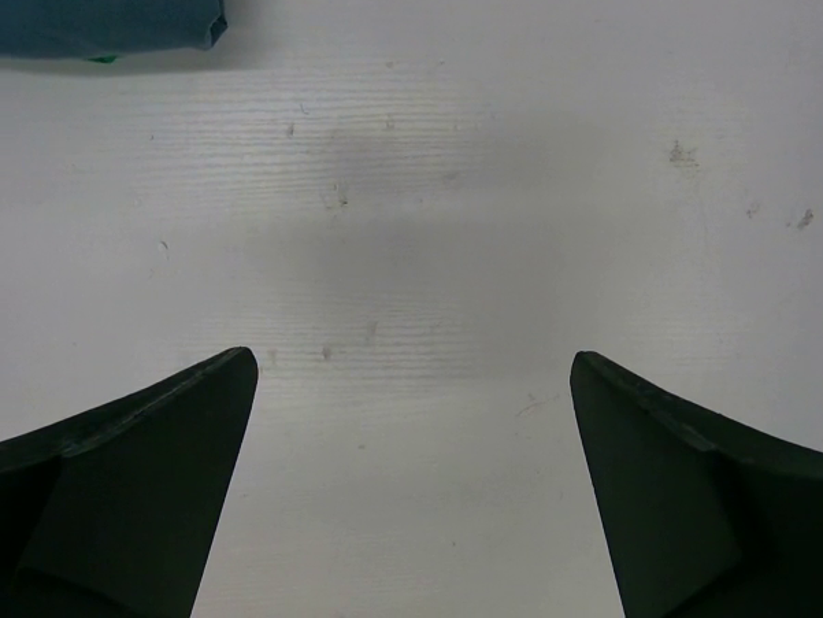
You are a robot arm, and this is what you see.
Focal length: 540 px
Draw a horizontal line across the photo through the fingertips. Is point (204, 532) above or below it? below
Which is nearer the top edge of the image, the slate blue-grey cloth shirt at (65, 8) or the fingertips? the slate blue-grey cloth shirt at (65, 8)
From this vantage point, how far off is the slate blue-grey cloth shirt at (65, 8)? 190 millimeters
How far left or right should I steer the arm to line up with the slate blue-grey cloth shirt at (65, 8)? left by 127 millimeters
